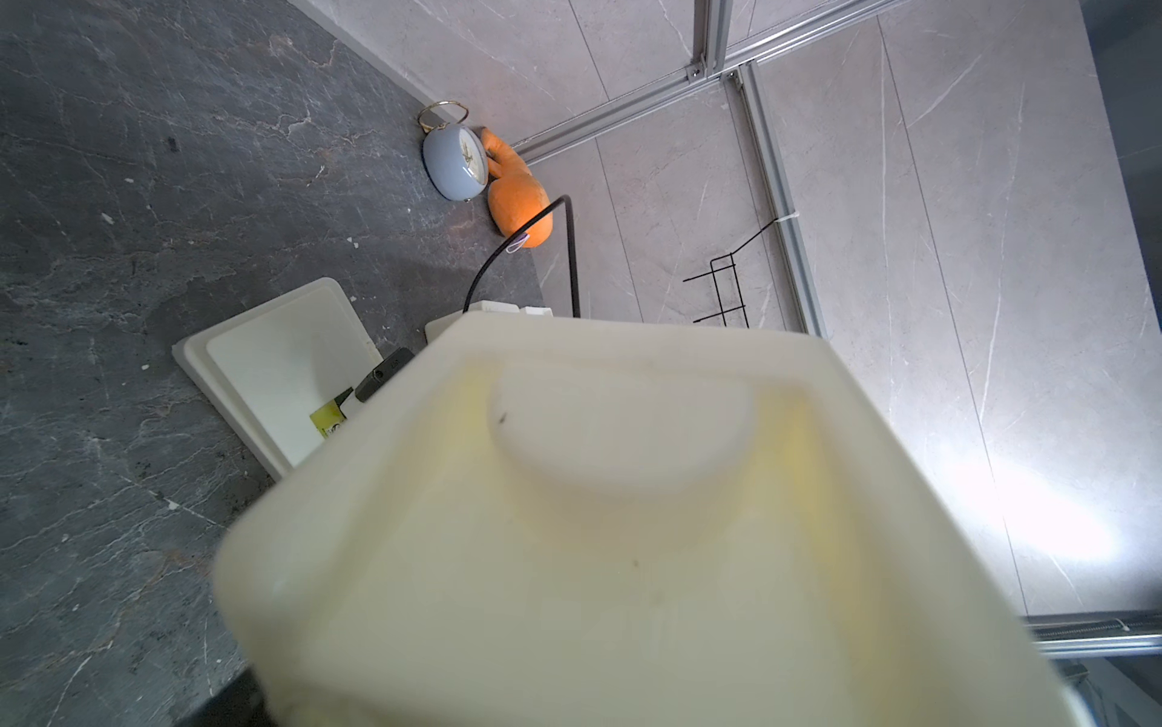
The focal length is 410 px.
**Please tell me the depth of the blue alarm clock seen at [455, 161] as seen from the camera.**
51.2 cm

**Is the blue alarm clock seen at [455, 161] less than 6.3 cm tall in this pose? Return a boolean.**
True

